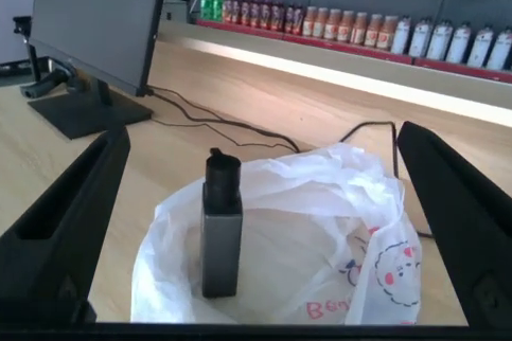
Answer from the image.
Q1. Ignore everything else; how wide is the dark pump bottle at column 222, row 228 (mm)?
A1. 33

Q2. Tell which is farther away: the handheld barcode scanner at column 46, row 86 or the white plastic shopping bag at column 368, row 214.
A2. handheld barcode scanner

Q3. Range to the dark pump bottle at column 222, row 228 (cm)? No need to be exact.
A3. 29

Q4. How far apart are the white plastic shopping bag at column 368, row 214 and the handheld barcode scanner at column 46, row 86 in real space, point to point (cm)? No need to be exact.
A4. 73

